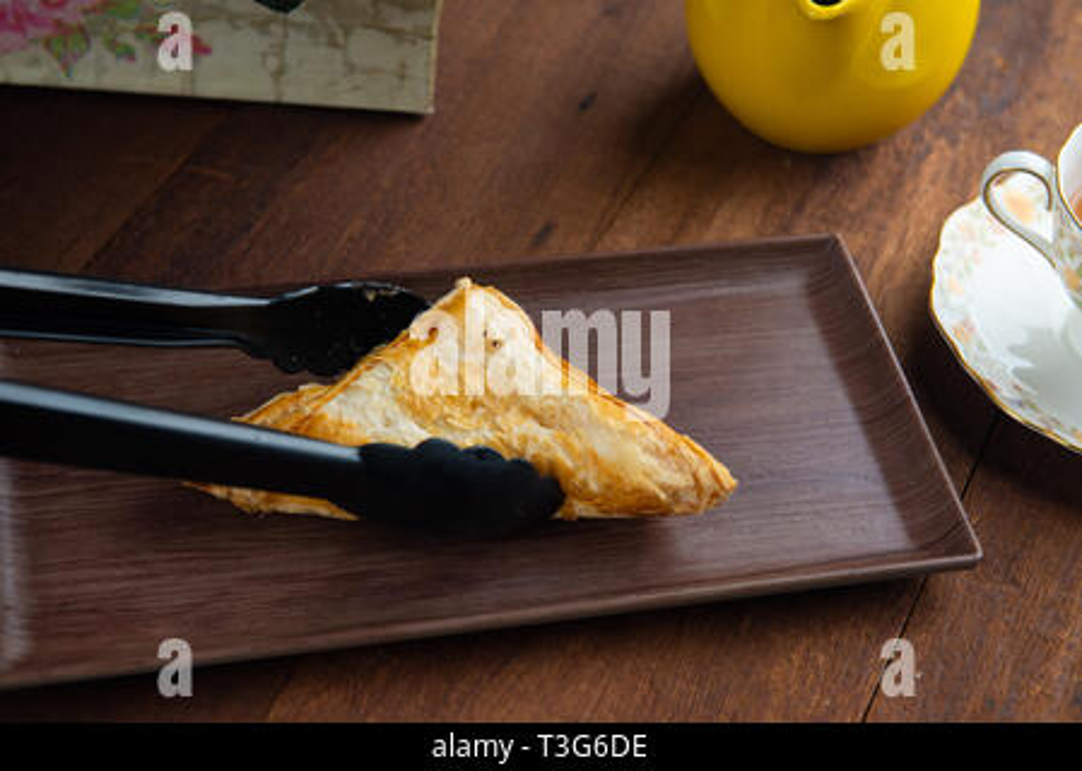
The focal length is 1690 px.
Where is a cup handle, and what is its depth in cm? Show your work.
Pixel: (1008, 218)
Edge pixels: (1008, 152), (1049, 263)
Span in the image = √((1049 - 1008)² + (263 - 152)²) = 118 px
True span ≈ 3.6 cm
Depth = focal length × true span / span in the image = 1690 × 3.6 / 118 = 51.6 cm
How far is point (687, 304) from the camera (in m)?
0.540
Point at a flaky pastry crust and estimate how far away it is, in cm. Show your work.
Pixel: (500, 415)
Edge pixels: (249, 415), (726, 468)
Span in the image = √((726 - 249)² + (468 - 415)²) = 480 px
True span ≈ 13.6 cm
Depth = focal length × true span / span in the image = 1690 × 13.6 / 480 = 47.9 cm
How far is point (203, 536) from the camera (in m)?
0.477
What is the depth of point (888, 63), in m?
0.548
